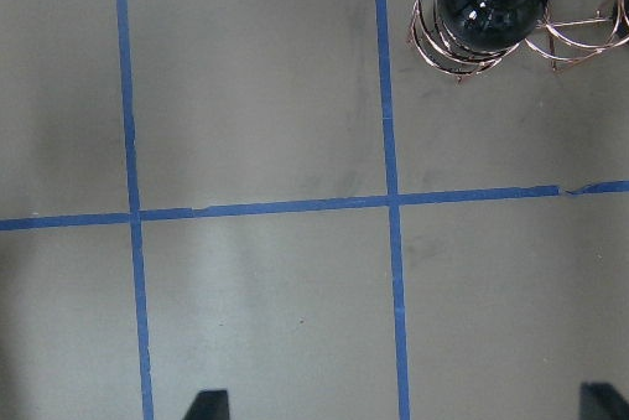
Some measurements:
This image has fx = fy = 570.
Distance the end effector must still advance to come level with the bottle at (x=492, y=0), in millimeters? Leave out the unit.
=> 204
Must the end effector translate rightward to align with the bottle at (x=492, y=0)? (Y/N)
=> Y
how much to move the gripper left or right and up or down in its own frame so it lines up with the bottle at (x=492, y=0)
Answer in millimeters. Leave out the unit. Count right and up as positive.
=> [69, 154]
